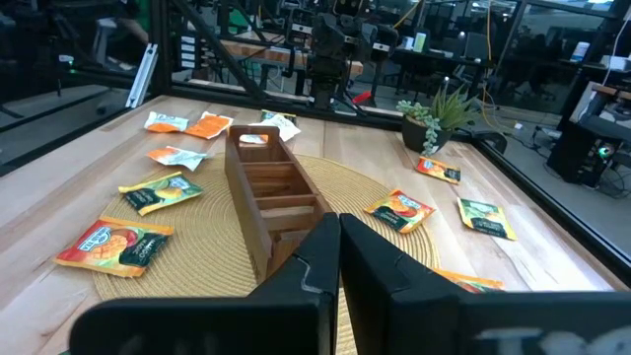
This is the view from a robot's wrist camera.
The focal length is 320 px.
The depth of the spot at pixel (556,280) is 351 millimeters.
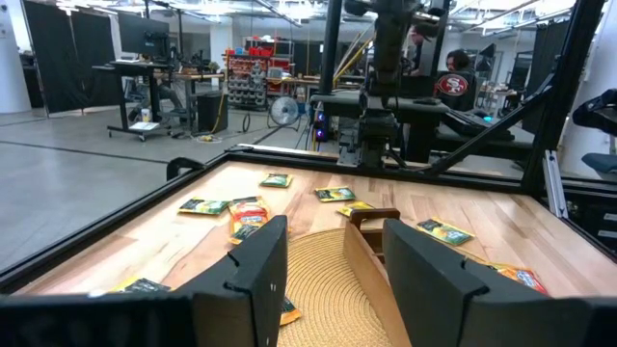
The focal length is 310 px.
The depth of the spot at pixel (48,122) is 3666 millimeters.
